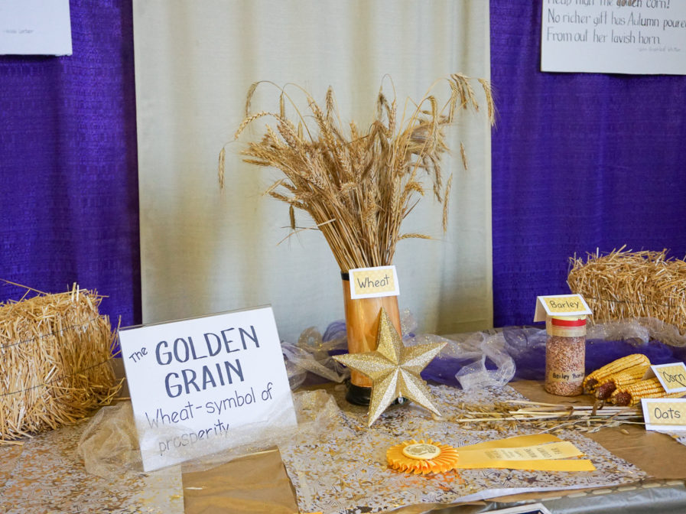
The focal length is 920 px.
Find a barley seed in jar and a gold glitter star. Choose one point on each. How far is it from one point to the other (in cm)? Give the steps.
Barley seed in jar: at (564, 355), depth ≈ 145.2 cm
Gold glitter star: at (394, 369), depth ≈ 138.1 cm
Gap across the image ≈ 27.7 cm
Depth gap = 145.2 - 138.1 = 7.1 cm
Total distance = sqrt(gap across the image^2 + depth gap^2) = sqrt(27.7^2 + 7.1^2) = 28.6 cm
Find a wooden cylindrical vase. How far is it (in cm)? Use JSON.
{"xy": [364, 334], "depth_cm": 142.4}
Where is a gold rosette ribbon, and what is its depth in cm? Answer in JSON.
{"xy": [489, 456], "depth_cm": 127.2}
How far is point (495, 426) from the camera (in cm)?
136.9
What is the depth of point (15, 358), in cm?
134.0
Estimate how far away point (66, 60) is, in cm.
173.3
